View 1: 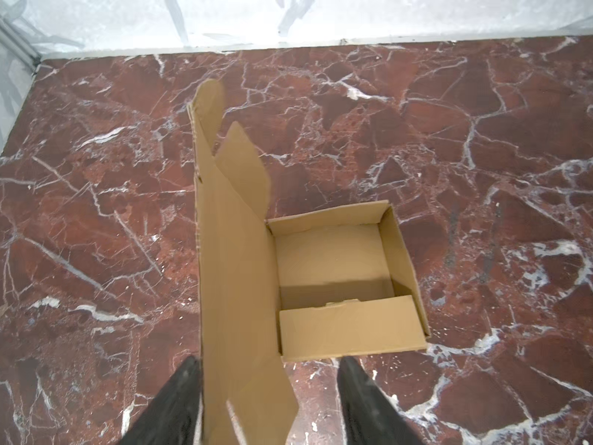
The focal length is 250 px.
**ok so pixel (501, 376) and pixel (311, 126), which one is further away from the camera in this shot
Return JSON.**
{"answer": "pixel (311, 126)"}

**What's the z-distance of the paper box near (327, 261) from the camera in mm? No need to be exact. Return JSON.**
{"answer_mm": 353}

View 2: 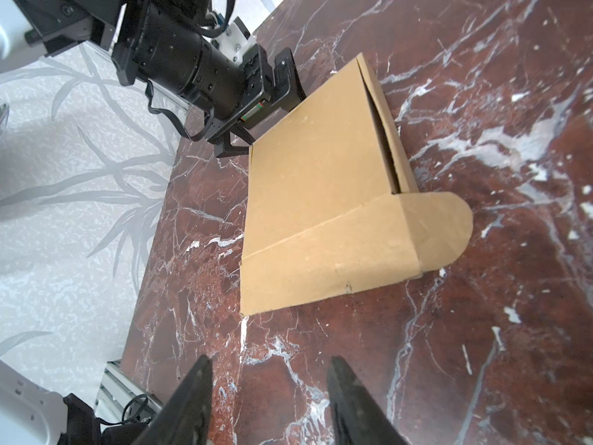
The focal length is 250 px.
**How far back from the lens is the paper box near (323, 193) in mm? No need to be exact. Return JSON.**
{"answer_mm": 209}

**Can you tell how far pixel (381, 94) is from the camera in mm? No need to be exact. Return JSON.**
{"answer_mm": 242}

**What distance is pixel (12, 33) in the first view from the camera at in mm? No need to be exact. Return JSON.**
{"answer_mm": 471}

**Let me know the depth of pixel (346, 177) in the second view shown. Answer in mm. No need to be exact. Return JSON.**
{"answer_mm": 200}

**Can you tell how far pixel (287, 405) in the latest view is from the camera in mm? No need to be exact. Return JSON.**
{"answer_mm": 232}

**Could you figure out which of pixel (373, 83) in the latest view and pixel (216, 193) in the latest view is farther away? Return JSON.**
{"answer": "pixel (216, 193) in the latest view"}

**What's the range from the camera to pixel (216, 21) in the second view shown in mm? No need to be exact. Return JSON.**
{"answer_mm": 288}

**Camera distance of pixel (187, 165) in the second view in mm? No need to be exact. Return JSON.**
{"answer_mm": 585}

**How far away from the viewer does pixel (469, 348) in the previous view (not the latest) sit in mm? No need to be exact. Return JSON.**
{"answer_mm": 323}

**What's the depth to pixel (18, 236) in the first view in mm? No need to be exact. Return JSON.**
{"answer_mm": 375}

